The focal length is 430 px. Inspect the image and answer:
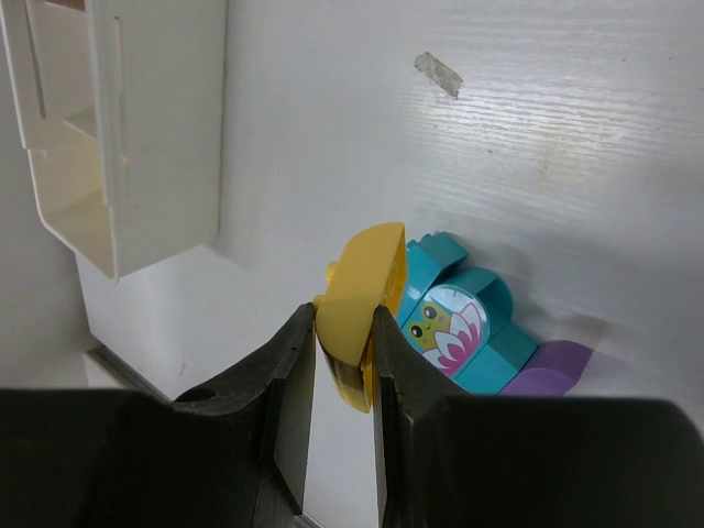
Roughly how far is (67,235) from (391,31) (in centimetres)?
30.9

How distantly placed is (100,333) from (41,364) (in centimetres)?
10.4

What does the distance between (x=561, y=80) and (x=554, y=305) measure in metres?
0.104

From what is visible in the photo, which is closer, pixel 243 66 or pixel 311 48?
pixel 311 48

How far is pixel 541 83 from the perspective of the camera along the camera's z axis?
0.190 metres

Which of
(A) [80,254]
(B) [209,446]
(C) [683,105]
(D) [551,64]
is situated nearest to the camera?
(B) [209,446]

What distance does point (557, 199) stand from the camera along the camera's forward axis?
19.9 centimetres

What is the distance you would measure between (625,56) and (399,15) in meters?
0.110

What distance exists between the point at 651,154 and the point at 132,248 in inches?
12.35

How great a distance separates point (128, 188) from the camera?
286mm

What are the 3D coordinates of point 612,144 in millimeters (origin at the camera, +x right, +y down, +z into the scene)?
(105, -49, 180)

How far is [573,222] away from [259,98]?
0.220 metres

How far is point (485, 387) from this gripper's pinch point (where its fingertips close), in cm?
10.1

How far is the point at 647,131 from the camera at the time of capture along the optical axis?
0.561ft

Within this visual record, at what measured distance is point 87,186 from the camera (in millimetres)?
393

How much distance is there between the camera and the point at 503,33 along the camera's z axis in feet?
0.637

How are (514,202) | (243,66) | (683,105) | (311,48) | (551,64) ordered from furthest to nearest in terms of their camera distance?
(243,66)
(311,48)
(514,202)
(551,64)
(683,105)

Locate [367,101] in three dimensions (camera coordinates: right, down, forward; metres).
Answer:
(0.004, -0.091, 0.248)

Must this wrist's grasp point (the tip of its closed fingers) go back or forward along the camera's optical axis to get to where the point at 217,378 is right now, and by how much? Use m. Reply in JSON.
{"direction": "back", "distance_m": 0.064}

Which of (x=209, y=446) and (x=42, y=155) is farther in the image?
(x=42, y=155)

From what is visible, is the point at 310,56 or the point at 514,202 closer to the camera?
the point at 514,202

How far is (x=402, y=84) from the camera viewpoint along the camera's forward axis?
0.761 ft

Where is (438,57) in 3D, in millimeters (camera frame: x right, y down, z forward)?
(38, -102, 216)

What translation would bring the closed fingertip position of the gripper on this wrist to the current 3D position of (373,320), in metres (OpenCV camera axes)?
(0.009, -0.001, -0.016)

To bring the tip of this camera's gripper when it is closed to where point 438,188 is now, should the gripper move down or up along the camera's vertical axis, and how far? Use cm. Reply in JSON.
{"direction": "up", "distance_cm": 5.8}

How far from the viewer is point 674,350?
0.185 metres

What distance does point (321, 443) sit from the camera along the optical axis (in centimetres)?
36.2
